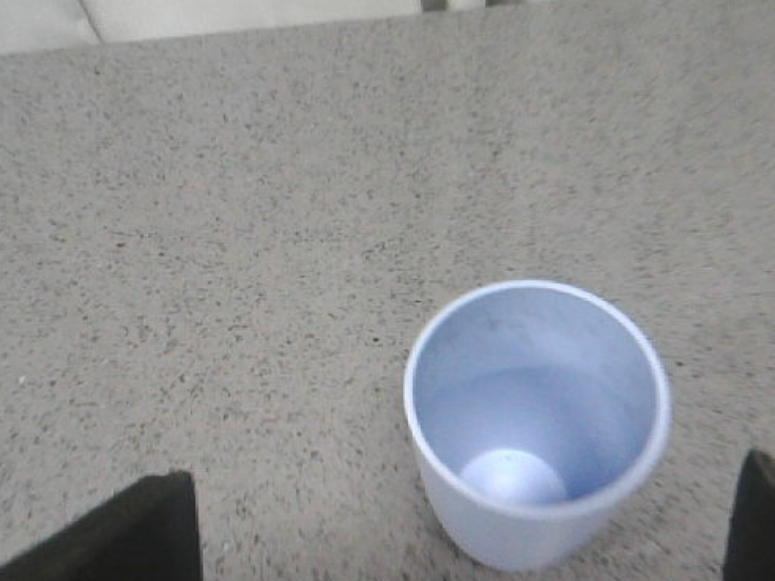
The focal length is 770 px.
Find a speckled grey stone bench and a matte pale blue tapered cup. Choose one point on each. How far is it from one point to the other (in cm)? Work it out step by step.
Speckled grey stone bench: pixel (273, 235), depth ~ 39.3 cm
Matte pale blue tapered cup: pixel (537, 421), depth ~ 31.2 cm
Difference across the image ~ 15.3 cm
Depth difference = 39.3 - 31.2 = 8.1 cm
Distance = sqrt(difference across the image**2 + depth difference**2) = sqrt(15.3**2 + 8.1**2) = 17.3 cm
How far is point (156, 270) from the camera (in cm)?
37.9
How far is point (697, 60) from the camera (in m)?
0.476
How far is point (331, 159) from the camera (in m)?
0.422
